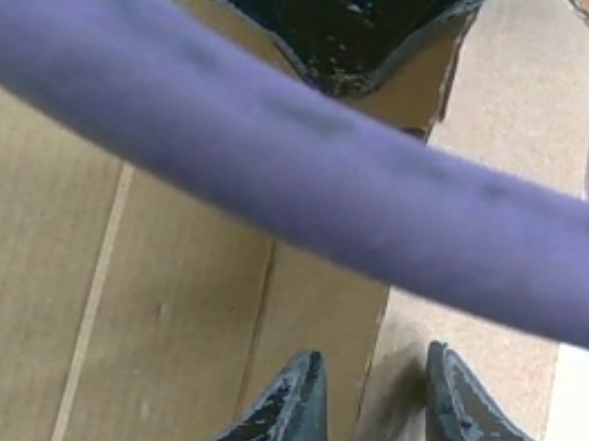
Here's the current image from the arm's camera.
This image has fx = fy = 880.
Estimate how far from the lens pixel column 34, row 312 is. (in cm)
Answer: 18.8 cm
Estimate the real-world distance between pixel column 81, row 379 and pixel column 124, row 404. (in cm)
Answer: 1.3 cm
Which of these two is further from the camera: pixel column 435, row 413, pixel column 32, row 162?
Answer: Pixel column 32, row 162
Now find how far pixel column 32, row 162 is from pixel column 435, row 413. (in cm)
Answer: 10.7 cm
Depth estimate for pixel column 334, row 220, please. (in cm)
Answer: 7.7 cm
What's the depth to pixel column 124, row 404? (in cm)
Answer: 20.4 cm
